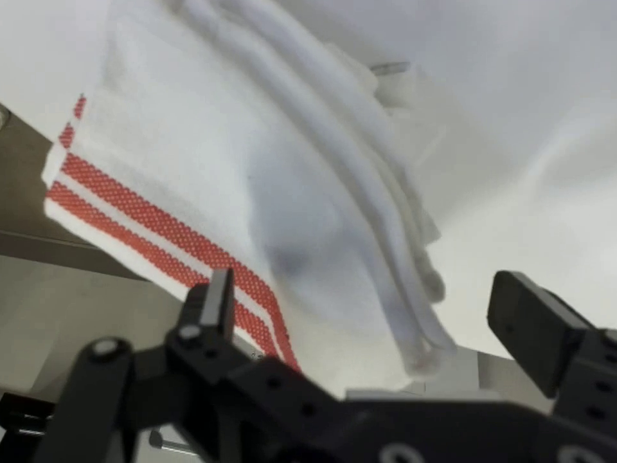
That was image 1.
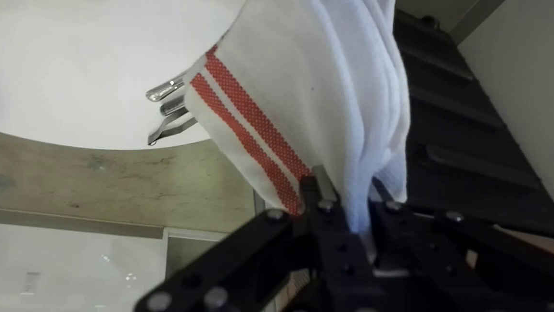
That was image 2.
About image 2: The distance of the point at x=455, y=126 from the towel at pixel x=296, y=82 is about 35.3 in.
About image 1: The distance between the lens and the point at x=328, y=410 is 3.4 in.
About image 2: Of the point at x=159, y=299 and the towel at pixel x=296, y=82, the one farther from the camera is the towel at pixel x=296, y=82.
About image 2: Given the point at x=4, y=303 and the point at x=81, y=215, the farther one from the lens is the point at x=81, y=215.
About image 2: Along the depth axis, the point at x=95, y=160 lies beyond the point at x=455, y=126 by 35.7 in.
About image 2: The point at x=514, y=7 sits 44.8 in from the camera.
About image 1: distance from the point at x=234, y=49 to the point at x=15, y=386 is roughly 58.2 in
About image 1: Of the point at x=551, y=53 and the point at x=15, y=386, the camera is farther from the point at x=15, y=386.
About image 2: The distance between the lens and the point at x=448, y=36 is 52.2 in.
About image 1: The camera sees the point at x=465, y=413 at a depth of 3.8 in.
